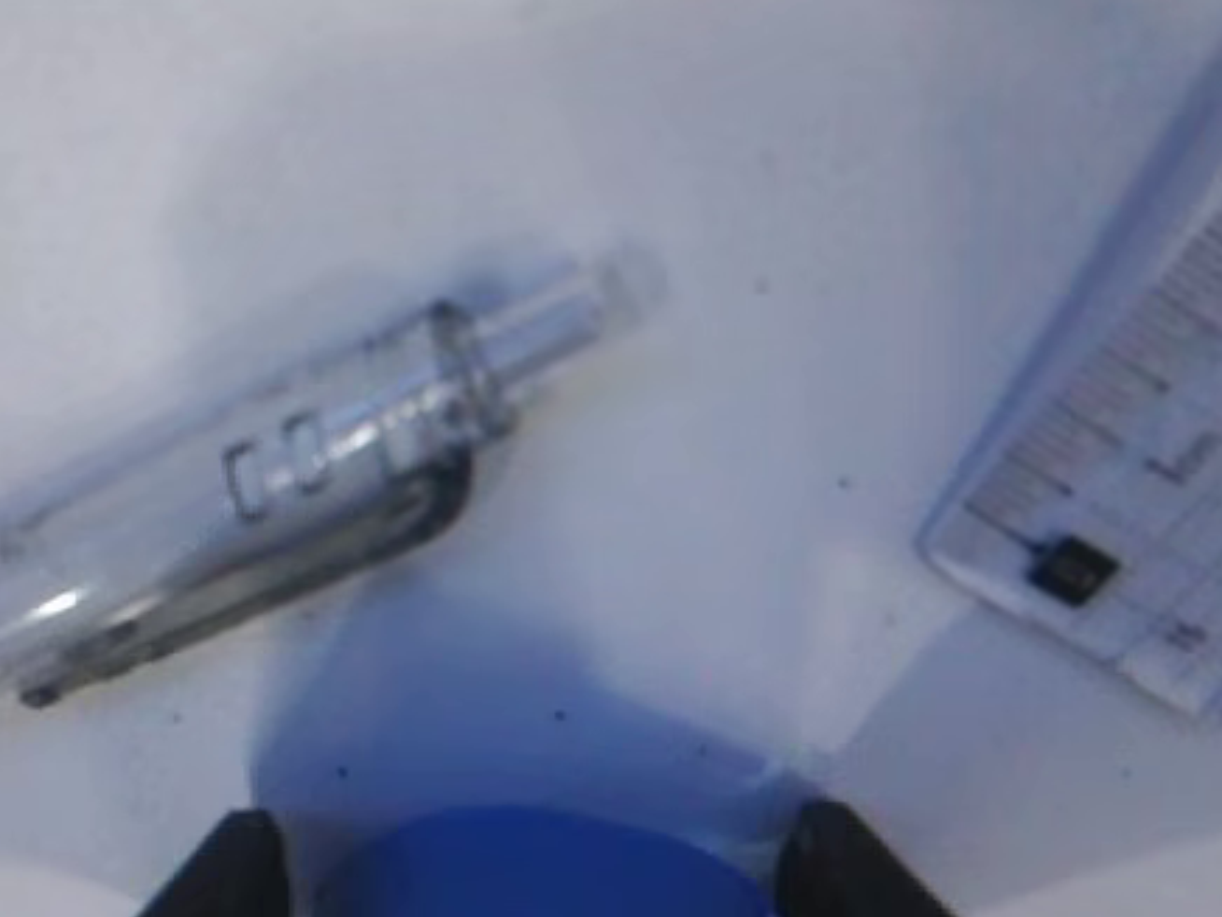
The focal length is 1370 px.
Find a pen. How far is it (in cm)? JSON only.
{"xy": [329, 469], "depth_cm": 9.7}
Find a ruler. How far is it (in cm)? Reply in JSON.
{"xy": [1195, 497], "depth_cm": 10.1}
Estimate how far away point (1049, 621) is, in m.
0.11
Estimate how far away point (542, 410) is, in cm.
10.4
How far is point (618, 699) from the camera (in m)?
0.12
